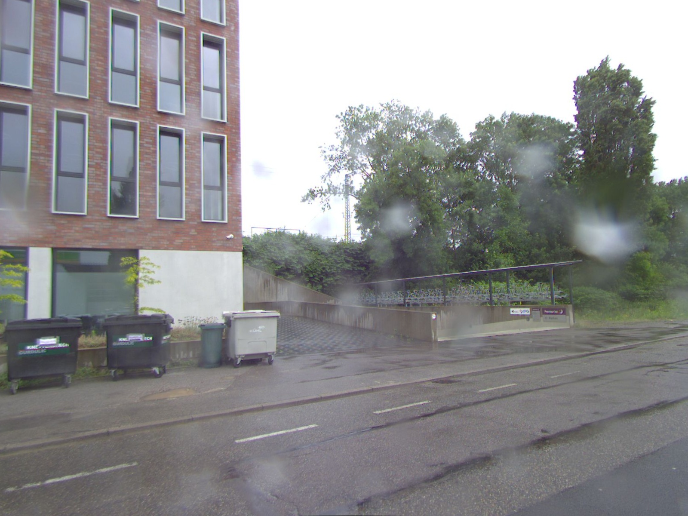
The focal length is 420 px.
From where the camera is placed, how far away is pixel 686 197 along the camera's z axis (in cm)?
7679

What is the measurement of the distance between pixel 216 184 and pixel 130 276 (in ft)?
15.0

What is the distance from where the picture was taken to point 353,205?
38.1 m

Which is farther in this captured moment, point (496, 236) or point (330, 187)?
point (330, 187)

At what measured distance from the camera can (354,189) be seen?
46954mm

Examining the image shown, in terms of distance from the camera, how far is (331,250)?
4408 cm

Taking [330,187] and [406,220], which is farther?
[330,187]

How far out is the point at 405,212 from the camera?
1522 inches

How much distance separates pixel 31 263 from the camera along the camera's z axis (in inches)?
466

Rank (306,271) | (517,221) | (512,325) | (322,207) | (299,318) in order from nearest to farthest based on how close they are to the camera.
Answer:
(512,325), (299,318), (306,271), (517,221), (322,207)

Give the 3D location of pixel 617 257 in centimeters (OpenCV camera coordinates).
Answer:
(3043, -3, 4649)

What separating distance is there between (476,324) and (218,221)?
625 inches

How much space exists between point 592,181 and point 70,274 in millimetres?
50820

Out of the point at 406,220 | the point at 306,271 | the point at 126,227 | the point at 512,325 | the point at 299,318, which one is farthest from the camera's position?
the point at 306,271

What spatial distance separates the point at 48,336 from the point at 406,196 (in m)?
35.2

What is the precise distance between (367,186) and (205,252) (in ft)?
83.5

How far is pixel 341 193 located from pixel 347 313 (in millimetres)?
27708

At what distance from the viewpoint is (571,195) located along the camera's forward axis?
2306 inches

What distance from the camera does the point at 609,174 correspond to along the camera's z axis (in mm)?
47073

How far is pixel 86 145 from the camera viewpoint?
1273 cm

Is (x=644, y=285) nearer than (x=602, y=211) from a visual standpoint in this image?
No

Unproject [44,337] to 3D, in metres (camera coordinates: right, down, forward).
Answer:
(-5.74, 1.47, 8.23)

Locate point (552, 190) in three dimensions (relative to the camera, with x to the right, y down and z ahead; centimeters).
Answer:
(2199, -687, 4430)
